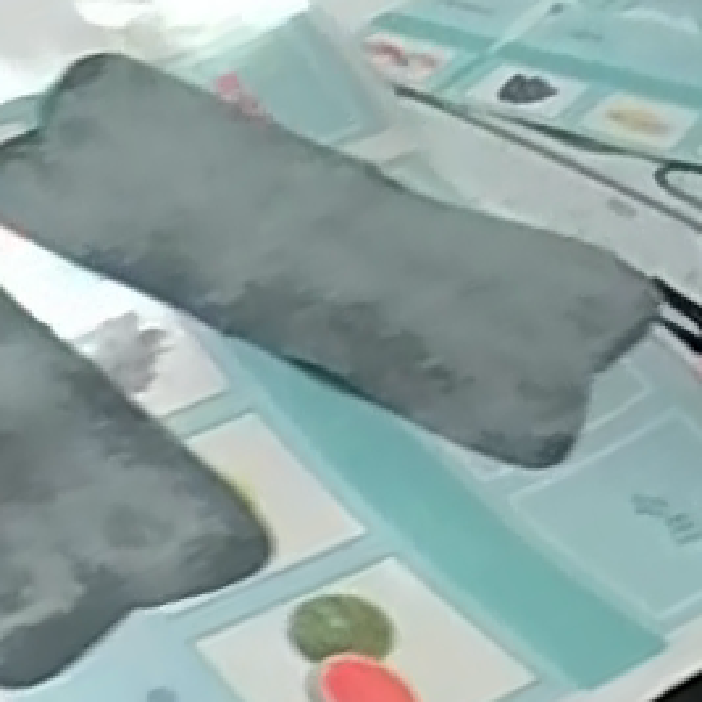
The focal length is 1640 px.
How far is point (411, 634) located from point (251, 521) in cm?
6.1

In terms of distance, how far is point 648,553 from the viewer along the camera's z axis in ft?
1.565

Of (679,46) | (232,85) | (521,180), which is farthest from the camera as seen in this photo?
(679,46)

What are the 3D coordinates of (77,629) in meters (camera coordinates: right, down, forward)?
(-0.072, 0.073, 0.432)

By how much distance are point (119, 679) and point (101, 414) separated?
10.4 centimetres

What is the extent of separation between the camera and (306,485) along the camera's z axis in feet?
1.593

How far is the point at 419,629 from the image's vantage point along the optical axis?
0.444 meters

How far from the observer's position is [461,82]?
1.019 metres

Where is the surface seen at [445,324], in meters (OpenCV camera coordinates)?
(0.031, -0.009, 0.543)

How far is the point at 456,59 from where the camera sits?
1.051 meters

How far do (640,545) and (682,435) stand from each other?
0.051 metres

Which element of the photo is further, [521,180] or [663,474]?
[521,180]

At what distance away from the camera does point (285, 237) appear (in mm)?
570

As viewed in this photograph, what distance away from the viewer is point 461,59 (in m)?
1.055

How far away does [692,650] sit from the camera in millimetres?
441

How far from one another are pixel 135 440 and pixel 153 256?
0.087 metres

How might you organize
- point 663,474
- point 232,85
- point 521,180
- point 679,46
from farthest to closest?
1. point 679,46
2. point 521,180
3. point 232,85
4. point 663,474

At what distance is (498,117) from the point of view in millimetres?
976

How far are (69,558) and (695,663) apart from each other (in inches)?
6.73

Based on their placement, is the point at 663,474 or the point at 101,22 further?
the point at 101,22

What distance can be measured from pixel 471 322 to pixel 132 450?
124 millimetres

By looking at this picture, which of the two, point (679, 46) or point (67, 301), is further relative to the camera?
point (679, 46)

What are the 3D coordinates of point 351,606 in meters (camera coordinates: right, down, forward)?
(0.000, 0.069, 0.448)
